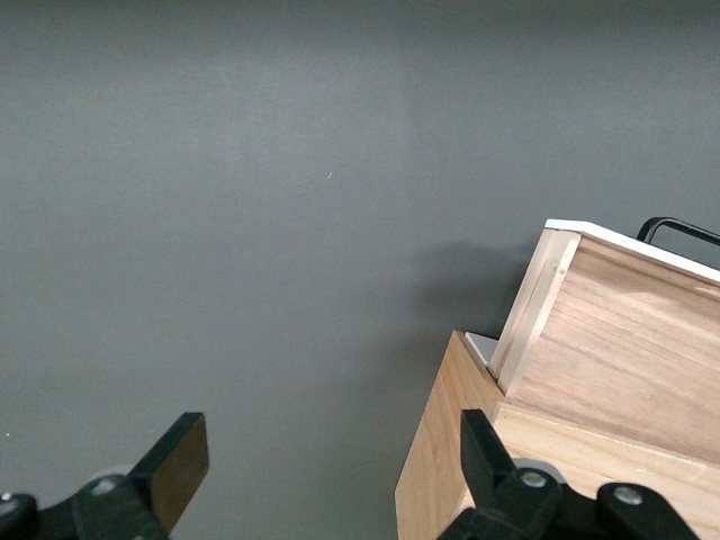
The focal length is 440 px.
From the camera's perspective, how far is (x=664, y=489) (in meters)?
0.381

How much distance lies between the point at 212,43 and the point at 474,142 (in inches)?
12.98

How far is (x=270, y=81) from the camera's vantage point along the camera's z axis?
1.682ft

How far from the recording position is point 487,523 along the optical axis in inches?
3.31

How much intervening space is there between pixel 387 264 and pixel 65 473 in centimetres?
55.5

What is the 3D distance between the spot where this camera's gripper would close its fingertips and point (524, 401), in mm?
348

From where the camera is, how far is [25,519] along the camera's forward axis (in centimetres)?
9.6

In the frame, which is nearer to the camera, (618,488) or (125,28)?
(618,488)

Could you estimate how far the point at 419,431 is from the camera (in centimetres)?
58.9

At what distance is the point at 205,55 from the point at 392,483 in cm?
61.0

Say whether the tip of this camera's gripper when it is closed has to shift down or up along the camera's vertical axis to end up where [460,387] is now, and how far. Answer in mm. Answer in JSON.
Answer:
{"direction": "down", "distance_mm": 61}

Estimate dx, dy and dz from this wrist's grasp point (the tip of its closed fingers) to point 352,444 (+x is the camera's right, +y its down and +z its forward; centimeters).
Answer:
(-0.5, 17.6, 44.5)

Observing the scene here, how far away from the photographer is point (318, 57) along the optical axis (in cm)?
50.7

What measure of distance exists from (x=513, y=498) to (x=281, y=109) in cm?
50.5

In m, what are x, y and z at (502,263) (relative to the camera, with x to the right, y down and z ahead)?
(0.176, -0.014, 0.553)

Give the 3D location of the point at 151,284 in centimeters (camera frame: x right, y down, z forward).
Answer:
(-27.6, 1.2, 56.5)

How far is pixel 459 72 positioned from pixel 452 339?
1.063 feet

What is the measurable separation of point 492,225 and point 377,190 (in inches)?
5.89

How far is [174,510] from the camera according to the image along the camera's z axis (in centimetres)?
12.6

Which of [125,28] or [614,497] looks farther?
[125,28]

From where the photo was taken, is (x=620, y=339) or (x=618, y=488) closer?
(x=618, y=488)

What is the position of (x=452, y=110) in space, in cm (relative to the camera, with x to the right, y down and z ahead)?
(10.6, -19.5, 51.6)

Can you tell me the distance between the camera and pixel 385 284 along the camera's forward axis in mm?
561

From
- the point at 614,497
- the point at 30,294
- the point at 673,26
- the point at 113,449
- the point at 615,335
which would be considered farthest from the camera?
the point at 113,449

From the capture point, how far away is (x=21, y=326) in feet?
1.902

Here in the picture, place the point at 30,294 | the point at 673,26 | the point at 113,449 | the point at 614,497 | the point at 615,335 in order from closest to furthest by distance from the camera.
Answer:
the point at 614,497 < the point at 615,335 < the point at 673,26 < the point at 30,294 < the point at 113,449

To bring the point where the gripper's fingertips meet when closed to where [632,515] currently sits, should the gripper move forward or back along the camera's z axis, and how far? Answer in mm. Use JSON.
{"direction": "back", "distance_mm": 74}
